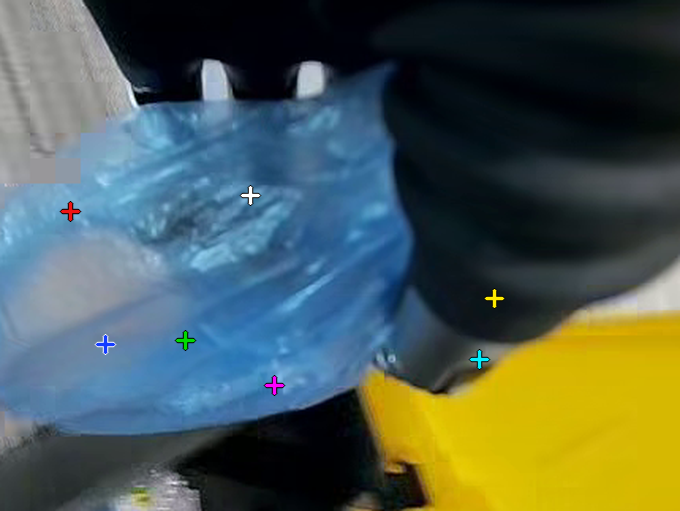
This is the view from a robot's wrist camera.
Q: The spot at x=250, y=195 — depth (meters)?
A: Approximately 0.092 metres.
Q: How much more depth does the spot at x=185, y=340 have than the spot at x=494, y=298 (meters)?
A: Approximately 0.026 metres.
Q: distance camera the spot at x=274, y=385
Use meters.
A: Approximately 0.098 metres.
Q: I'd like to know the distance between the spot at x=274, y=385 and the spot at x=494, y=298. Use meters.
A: Approximately 0.049 metres.
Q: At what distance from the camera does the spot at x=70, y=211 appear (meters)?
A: Approximately 0.098 metres.
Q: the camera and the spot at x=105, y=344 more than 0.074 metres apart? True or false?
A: True.
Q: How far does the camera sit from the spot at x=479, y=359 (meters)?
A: Approximately 0.091 metres.
